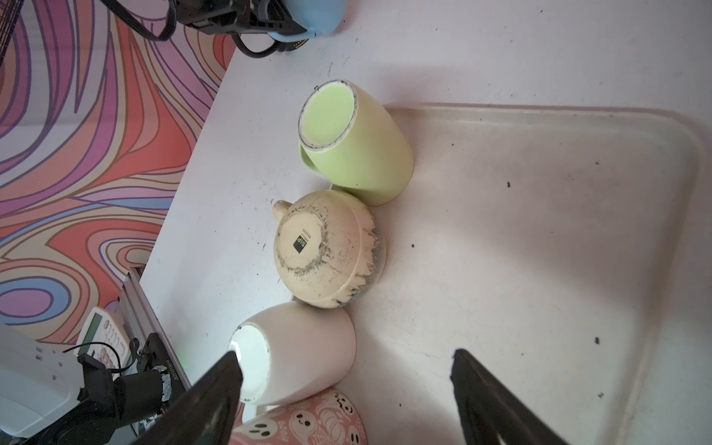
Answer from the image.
A string stretched from the green mug @ (354, 147) to the cream mug @ (330, 244) would measure 0.072 m.
The width across the cream mug @ (330, 244) works out to 0.093 m.
The distance between the lens and the green mug @ (354, 147) is 0.190 m.
